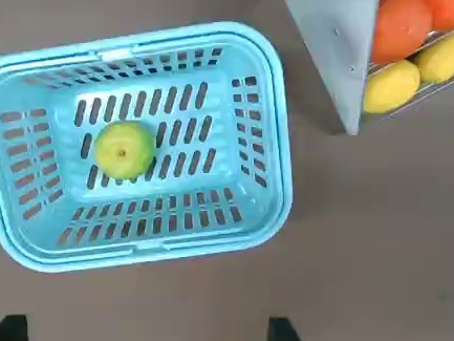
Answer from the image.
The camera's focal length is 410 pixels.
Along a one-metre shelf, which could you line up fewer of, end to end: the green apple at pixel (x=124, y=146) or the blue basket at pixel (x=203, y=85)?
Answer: The blue basket.
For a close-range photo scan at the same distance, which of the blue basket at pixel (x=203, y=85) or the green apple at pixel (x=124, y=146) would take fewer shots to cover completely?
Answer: The green apple.
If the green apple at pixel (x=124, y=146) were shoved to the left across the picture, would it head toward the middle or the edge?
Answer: The edge.
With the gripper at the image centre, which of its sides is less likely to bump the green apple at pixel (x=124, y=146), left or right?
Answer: Right.
